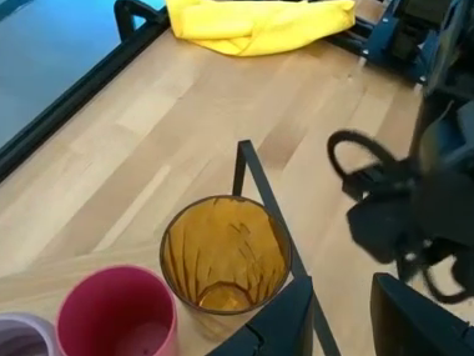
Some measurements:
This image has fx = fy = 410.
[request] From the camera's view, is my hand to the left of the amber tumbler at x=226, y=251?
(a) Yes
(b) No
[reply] (b)
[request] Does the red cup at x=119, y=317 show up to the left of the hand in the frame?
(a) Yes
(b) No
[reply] (a)
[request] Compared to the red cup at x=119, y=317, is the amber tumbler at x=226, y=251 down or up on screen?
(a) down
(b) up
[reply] (b)
